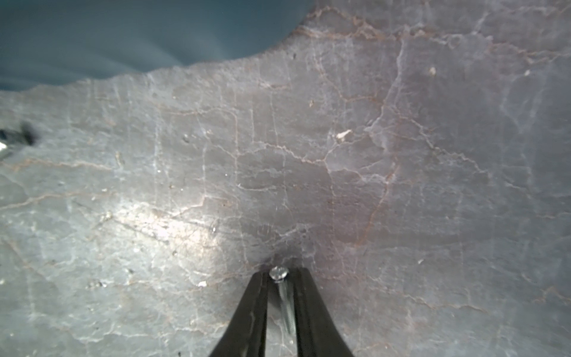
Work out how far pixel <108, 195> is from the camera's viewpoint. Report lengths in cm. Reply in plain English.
I'd say 9.0 cm.
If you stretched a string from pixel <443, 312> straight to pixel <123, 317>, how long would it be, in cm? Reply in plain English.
Around 16.4 cm.
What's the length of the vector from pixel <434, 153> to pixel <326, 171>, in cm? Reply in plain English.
That's roughly 5.2 cm.
